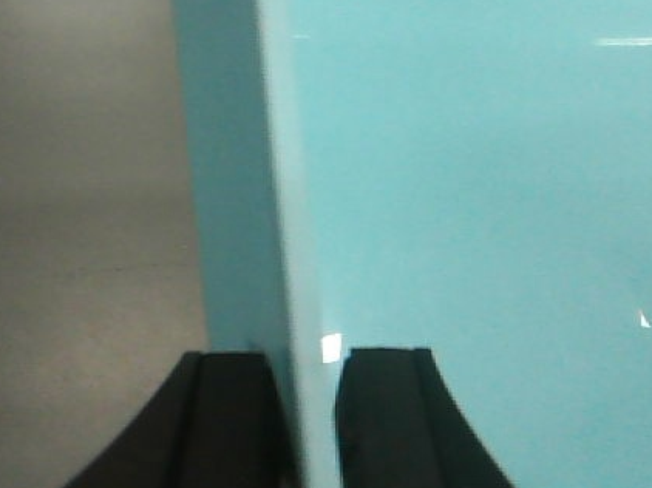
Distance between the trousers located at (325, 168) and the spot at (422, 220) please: I can't see the trousers here.
If I'm looking through this camera, how far away is the pale blue bin located at (512, 230)? 21.7 centimetres
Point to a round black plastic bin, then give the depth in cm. I can't answer that: there isn't a round black plastic bin in the photo.
